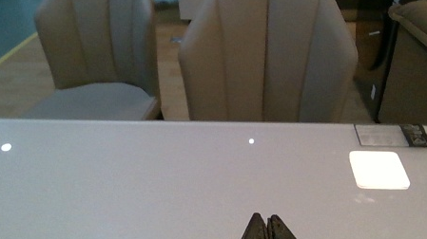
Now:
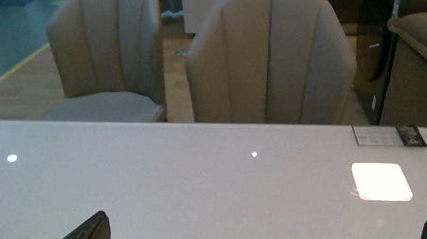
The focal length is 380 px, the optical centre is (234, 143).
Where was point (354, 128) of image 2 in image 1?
[356, 127]
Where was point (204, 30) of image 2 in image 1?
[199, 20]
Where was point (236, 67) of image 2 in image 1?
[232, 59]
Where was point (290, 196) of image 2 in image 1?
[289, 201]
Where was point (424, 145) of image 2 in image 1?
out of view
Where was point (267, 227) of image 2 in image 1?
hidden
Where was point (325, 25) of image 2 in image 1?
[326, 14]
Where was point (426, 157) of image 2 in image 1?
out of view
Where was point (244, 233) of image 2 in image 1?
out of view
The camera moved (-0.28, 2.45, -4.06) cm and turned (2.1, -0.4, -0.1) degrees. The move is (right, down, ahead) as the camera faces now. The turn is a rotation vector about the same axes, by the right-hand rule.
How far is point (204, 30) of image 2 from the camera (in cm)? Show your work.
Match in image 1: (199, 20)
Lens distortion: small
With the camera's turn undone = (199, 20) rotated by (-2.1, 0.4, 0.1) degrees = (202, 35)
Disparity in y = 35 - 30 = 5 px, too small to triangulate
Estimated depth ~ 99.2 cm
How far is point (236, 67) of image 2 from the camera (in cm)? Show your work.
Match in image 1: (232, 59)
Lens distortion: small
With the camera's turn undone = (232, 59) rotated by (-2.1, 0.4, 0.1) degrees = (235, 73)
Disparity in y = 73 - 67 = 6 px, too small to triangulate
Estimated depth ~ 104.5 cm
